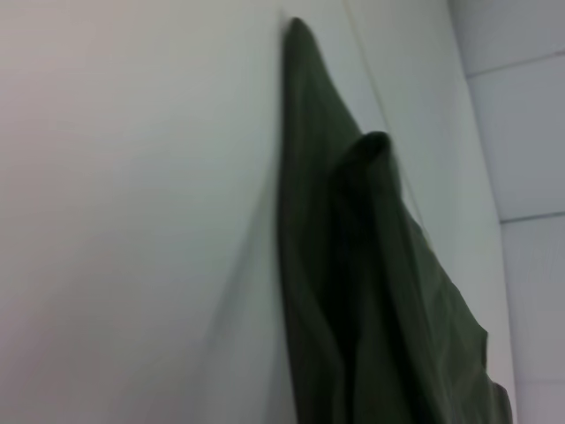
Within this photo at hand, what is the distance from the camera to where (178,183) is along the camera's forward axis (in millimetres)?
157

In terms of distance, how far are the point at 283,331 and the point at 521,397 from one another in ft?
3.012

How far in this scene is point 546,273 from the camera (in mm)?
1097

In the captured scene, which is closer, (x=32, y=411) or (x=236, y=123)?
(x=32, y=411)

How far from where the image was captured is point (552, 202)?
1.148 meters

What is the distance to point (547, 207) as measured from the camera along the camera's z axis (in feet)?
3.798

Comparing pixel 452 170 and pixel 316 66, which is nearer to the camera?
pixel 316 66

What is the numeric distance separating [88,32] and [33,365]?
0.079 meters

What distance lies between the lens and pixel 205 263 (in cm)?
16.3

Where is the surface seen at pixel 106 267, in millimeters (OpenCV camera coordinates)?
(-40, 12, 127)

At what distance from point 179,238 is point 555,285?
1092mm

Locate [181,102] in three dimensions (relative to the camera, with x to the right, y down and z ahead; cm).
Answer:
(-2.9, -3.4, 16.5)

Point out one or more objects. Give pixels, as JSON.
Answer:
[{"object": "shirt", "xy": [371, 291]}]

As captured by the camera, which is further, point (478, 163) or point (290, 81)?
point (478, 163)

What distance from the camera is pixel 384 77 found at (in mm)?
414

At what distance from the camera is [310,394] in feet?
0.661

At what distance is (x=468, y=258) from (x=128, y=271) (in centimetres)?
61.5

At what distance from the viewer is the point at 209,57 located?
0.183 metres
